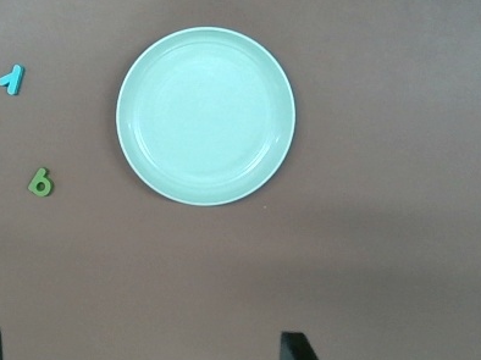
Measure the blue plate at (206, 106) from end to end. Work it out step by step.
Physical span: about 19.8 cm
Edges: (116, 115), (294, 115)
Span in the image = 294 - 116 = 178 px
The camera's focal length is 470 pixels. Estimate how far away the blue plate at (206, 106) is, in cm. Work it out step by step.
Depth = focal length * physical span / span in the image = 470 * 19.8 / 178 = 52.3 cm
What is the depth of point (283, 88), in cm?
52.0
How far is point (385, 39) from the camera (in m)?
0.529
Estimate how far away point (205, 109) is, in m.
0.543
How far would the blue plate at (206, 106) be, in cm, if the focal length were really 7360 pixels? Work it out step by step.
Depth = focal length * physical span / span in the image = 7360 * 19.8 / 178 = 818.7 cm
